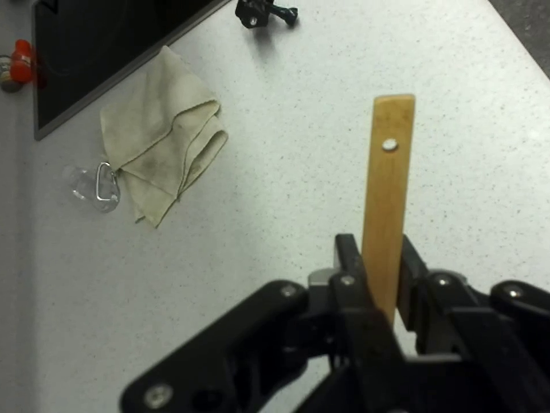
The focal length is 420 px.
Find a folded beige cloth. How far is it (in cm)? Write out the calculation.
Location: (163, 126)
Opposite edges: (122, 175), (209, 89)
Apparent size = √((209 - 122)² + (175 - 89)²) = 122 px
Actual size ≈ 14.6 cm
Depth = focal length · actual size / apparent size = 420 · 14.6 / 122 = 50.3 cm
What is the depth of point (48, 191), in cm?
56.2
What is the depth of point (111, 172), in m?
0.50
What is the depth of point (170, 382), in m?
0.09
